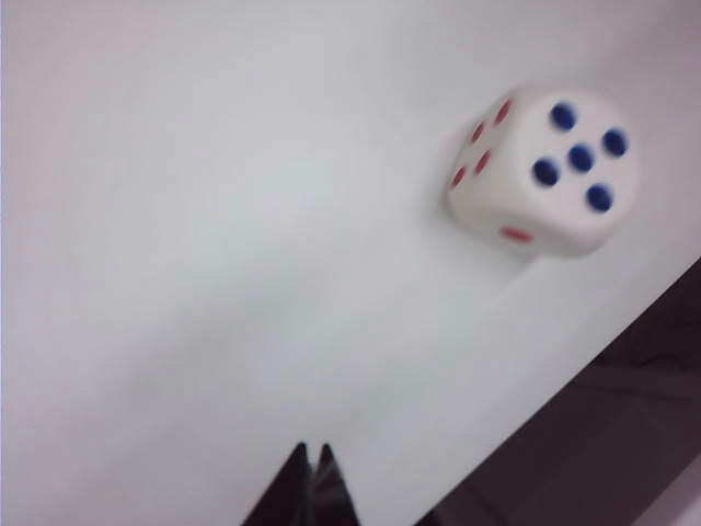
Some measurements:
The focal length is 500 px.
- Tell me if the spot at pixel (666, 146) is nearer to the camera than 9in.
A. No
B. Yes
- A
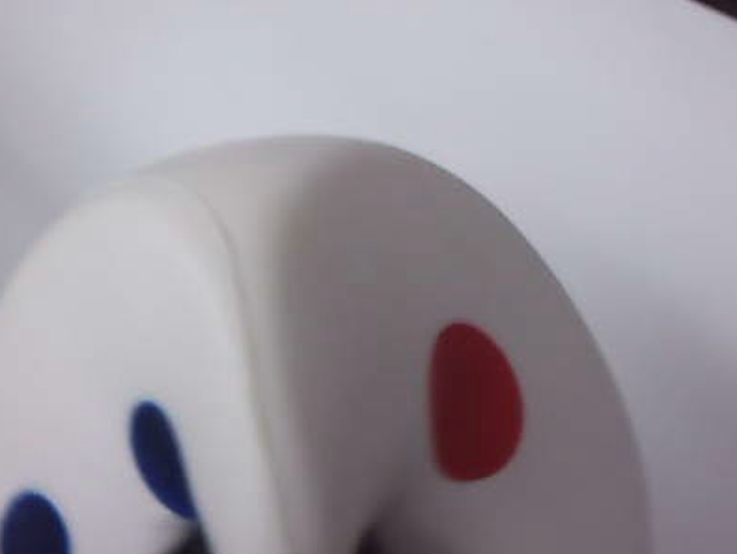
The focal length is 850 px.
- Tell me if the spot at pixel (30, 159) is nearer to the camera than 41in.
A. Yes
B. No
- A
